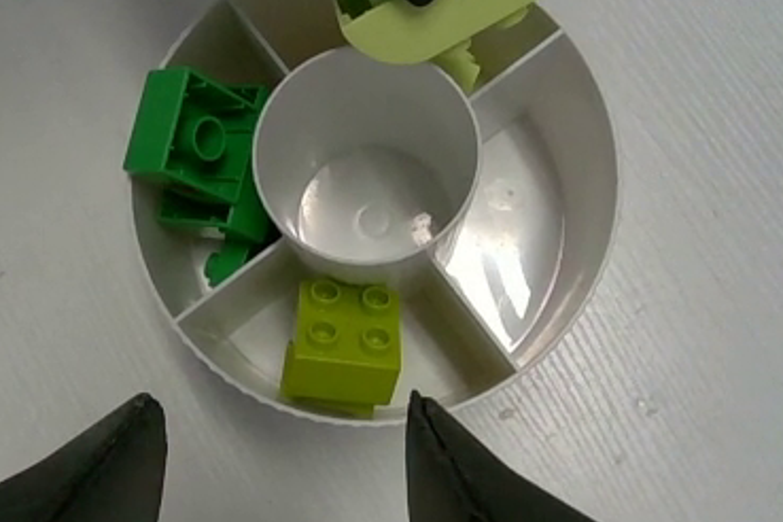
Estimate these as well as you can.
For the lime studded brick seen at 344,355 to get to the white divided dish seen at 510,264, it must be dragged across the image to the right.
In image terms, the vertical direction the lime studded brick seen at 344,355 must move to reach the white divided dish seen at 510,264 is up.
